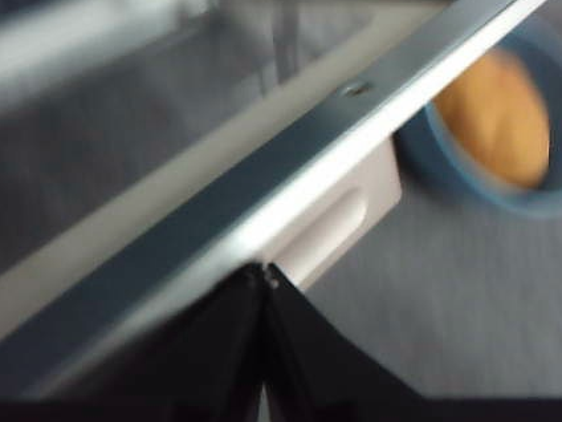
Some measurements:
> Please report the left/right offset of the blue bowl @ x=430, y=149 from the gripper. I need it in m.
Right 0.090 meters.
> Give the along-axis distance from the fingertip plane to the blue bowl @ x=430, y=149. I need it in m.
0.202 meters.
